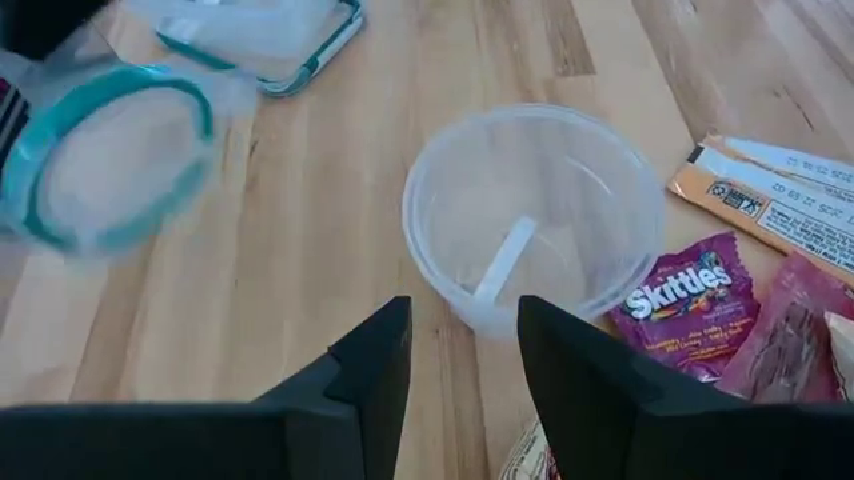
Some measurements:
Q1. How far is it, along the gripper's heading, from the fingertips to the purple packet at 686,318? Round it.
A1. 4 inches

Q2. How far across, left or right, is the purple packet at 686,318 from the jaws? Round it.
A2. right by 5 inches

